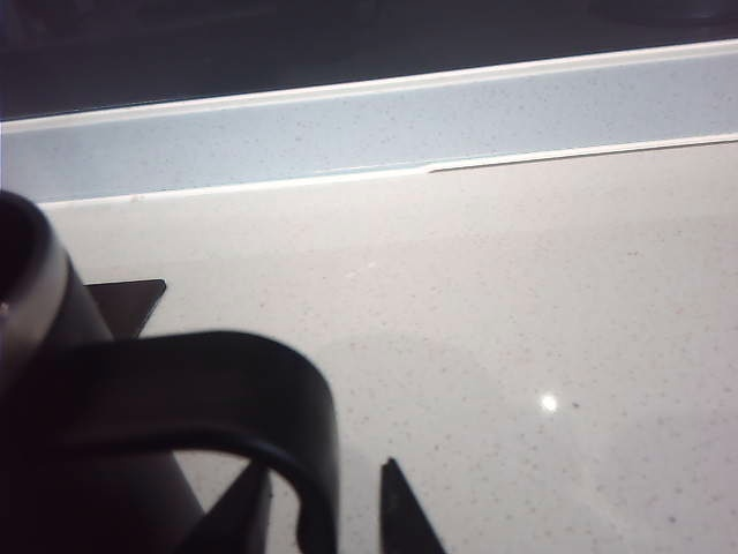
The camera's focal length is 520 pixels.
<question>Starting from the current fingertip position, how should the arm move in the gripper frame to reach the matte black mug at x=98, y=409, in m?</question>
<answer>Left: 0.022 metres, up: 0.037 metres, back: 0.019 metres</answer>
